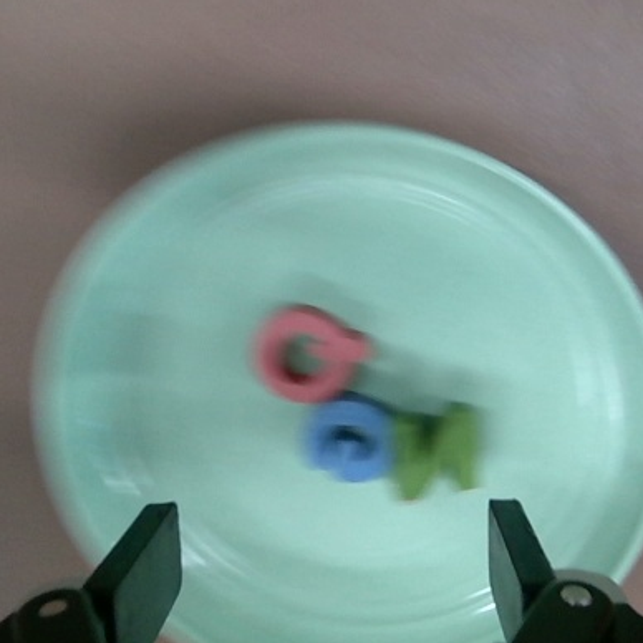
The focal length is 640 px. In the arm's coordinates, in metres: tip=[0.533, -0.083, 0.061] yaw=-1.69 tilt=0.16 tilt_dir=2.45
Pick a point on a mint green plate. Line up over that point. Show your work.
Mint green plate: at (494, 305)
Where the gripper would land: (354, 426)
Offset right in the picture: about 0.045 m
Offset up in the picture: about 0.041 m
Picture right, in the arm's axes = (cos(yaw), sin(yaw)) = (cos(-1.69), sin(-1.69)) = (-0.119, -0.993)
Picture up, in the arm's axes = (-sin(yaw), cos(yaw)) = (0.993, -0.119)
Move = offset right * picture right + offset up * picture up = 0.045 * (-0.119, -0.993) + 0.041 * (0.993, -0.119) = (0.035, -0.050) m
New position = tip + move = (0.533, -0.083) + (0.035, -0.050) = (0.568, -0.133) m
Length of the move = sqrt(0.035^2 + (-0.050)^2) = 0.061 m
Lined up before the move (within 0.02 m)? 0.061 >= 0.02, so no
